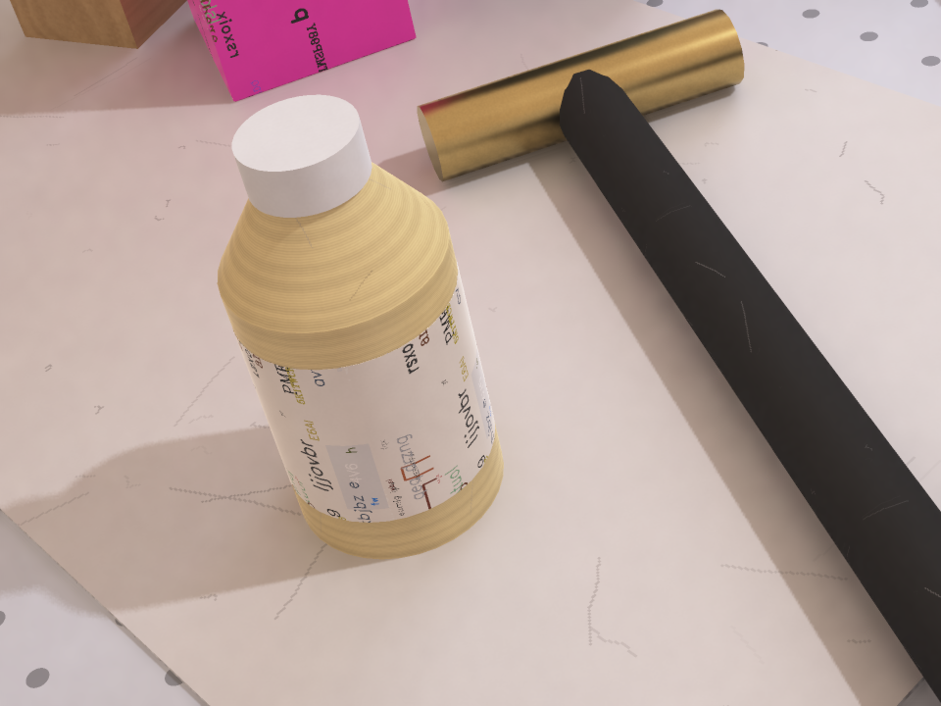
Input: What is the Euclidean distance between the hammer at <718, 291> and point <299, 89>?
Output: Close to 22.9cm.
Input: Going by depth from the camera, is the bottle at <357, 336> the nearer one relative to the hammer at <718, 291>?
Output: yes
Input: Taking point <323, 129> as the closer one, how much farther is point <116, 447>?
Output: Close to 11.0cm.
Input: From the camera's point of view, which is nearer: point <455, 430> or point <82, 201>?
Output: Point <455, 430>, by the look of it.
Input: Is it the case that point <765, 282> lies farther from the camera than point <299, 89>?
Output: no
